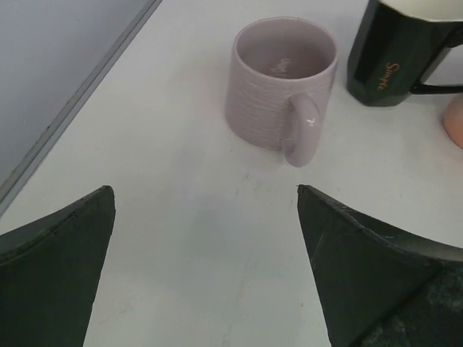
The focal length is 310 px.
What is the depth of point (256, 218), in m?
0.265
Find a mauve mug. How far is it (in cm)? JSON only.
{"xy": [282, 84], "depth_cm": 24.3}
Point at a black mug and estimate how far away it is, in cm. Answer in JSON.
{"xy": [399, 41], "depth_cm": 26.1}
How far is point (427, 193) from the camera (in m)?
0.270
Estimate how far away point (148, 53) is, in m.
0.402
